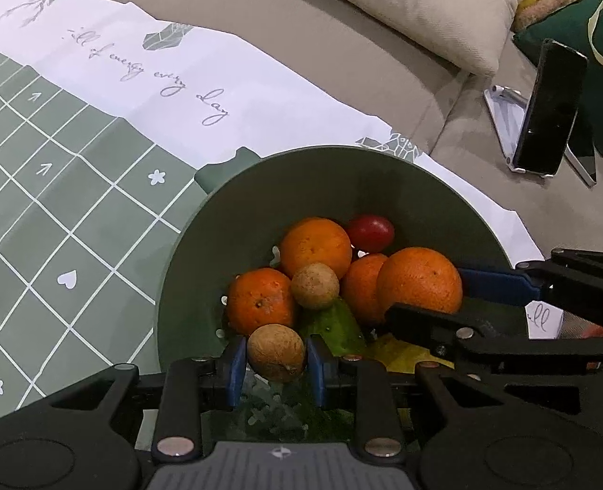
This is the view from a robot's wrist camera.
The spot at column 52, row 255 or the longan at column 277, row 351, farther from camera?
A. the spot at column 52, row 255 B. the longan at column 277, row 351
A
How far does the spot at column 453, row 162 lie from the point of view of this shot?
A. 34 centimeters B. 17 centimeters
A
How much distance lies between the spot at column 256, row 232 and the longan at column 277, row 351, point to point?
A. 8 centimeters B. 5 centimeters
A
